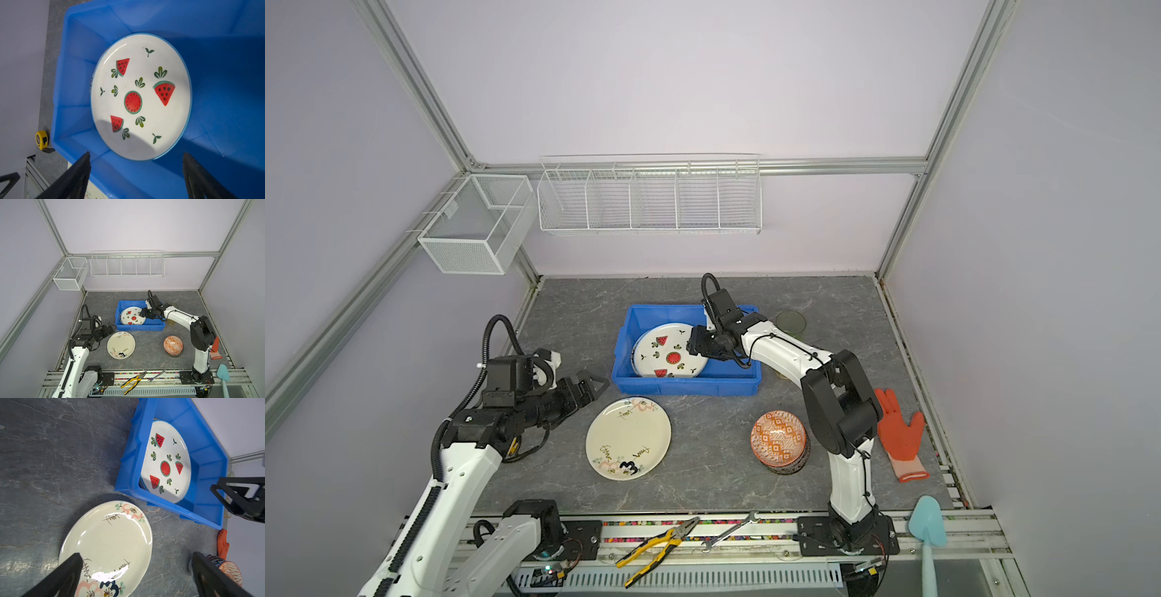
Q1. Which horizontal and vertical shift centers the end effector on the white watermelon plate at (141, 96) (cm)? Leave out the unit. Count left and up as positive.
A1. -1.0, +0.1

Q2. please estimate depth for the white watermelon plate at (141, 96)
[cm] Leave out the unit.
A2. 19.1

